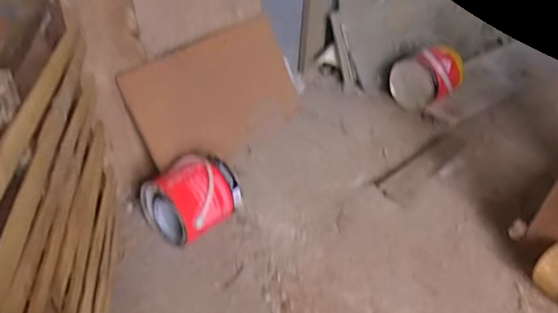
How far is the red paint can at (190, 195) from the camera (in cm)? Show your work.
Endpoints: (149, 224), (230, 169)
Actual span ≈ 21.1 cm
Span in the image = √((230 − 149)² + (224 − 169)²) = 98 px
Focal length ≈ 500 px
Depth = focal length × actual span ÷ span in the image = 500 × 21.1 ÷ 98 = 107.7 cm
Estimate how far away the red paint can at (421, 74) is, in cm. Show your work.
Endpoints: (390, 94), (461, 60)
Actual span ≈ 23.9 cm
Span in the image = √((461 − 390)² + (94 − 60)²) = 79 px
Depth = focal length × actual span ÷ span in the image = 500 × 23.9 ÷ 79 = 151.3 cm
